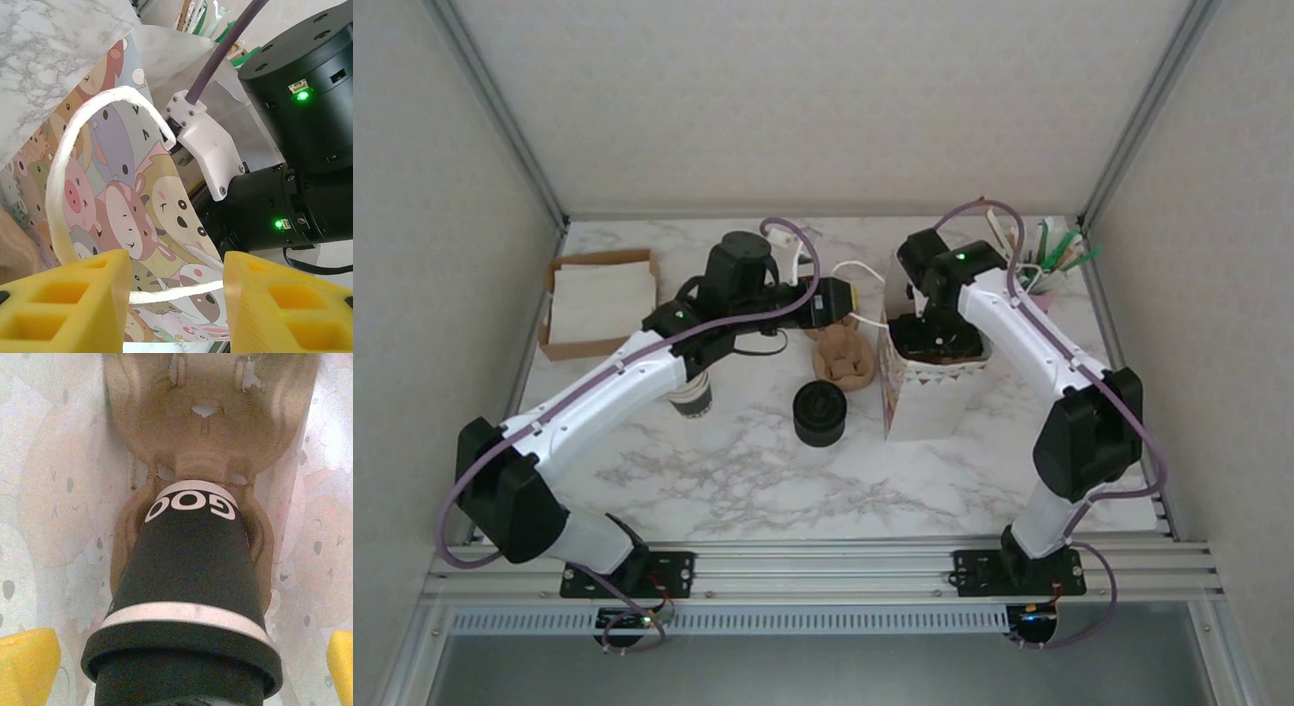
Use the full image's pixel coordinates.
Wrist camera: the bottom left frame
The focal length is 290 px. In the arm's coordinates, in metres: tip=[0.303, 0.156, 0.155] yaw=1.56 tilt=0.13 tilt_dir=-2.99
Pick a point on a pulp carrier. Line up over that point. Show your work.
Pulp carrier: pixel (207, 419)
Where the gripper would land: (194, 626)
Gap right in the image: about 0.006 m
Gap up in the image: about 0.076 m
Image right, in the arm's axes = (cos(yaw), sin(yaw)) = (cos(1.56), sin(1.56)) = (0.011, 1.000)
Image up, in the arm's axes = (-sin(yaw), cos(yaw)) = (-1.000, 0.011)
Move = gap right * image right + gap up * image up = 0.006 * (0.011, 1.000) + 0.076 * (-1.000, 0.011) = (-0.076, 0.007) m
Goal = tip + move = (0.303, 0.156) + (-0.076, 0.007) = (0.227, 0.163) m
Distance to move = sqrt((-0.076)^2 + 0.007^2) = 0.076 m
Already lined up (within 0.02 m)? 0.076 >= 0.02, so no
